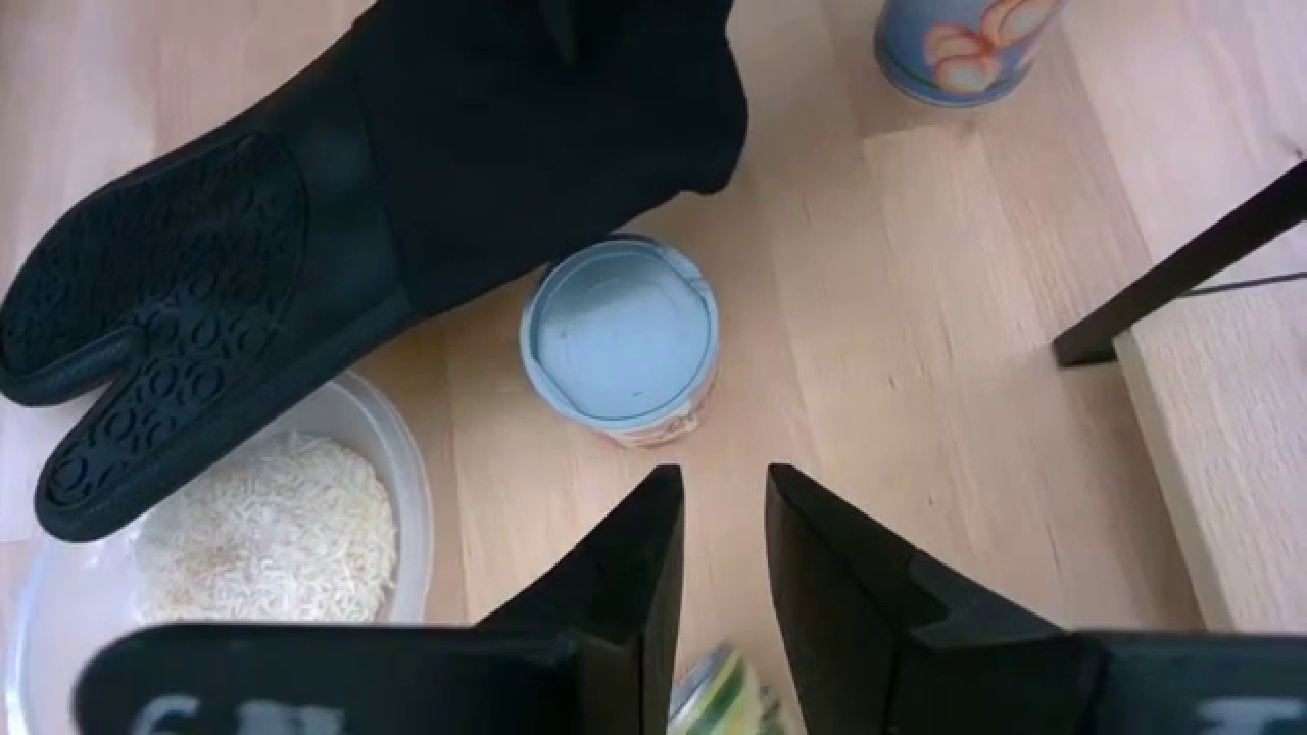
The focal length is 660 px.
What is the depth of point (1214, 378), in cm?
19.5
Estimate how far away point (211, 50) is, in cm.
33.8
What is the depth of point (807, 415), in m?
0.254
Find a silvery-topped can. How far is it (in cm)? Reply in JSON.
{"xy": [954, 43], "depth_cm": 24.6}
